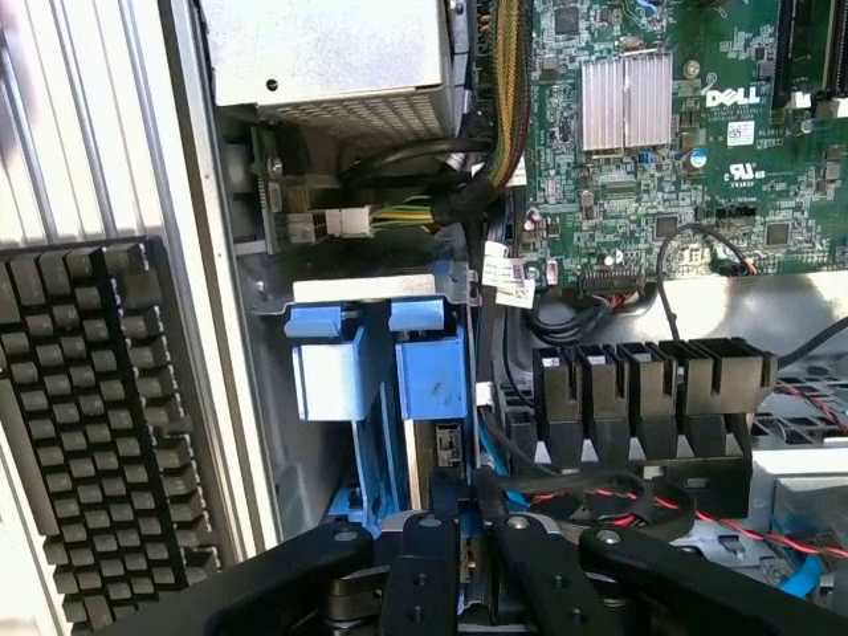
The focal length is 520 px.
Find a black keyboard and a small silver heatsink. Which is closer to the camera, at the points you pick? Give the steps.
Black keyboard: pixel (104, 429), depth ~ 32.9 cm
Small silver heatsink: pixel (626, 98), depth ~ 26.1 cm
Compare the depths: 26.1 < 32.9
Closer: small silver heatsink
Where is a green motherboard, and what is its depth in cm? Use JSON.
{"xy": [743, 158], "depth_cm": 27.1}
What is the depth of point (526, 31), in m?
0.192
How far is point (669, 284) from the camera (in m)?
0.299
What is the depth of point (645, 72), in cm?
25.8
